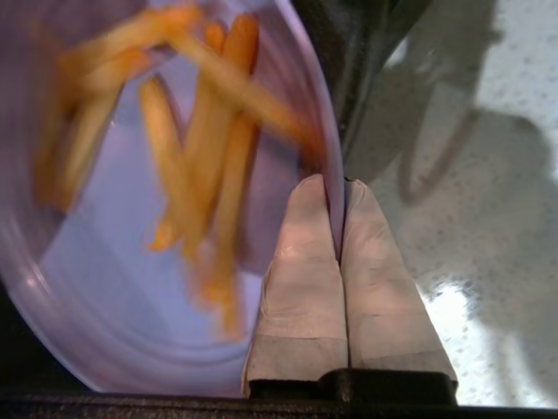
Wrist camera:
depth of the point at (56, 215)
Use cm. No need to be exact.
21 cm.
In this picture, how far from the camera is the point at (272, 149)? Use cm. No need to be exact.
16 cm.
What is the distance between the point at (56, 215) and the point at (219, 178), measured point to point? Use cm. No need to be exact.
11 cm.
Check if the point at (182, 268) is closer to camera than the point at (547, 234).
No.
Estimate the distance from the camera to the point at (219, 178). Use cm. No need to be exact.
17 cm.
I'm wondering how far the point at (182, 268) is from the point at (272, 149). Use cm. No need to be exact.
8 cm.
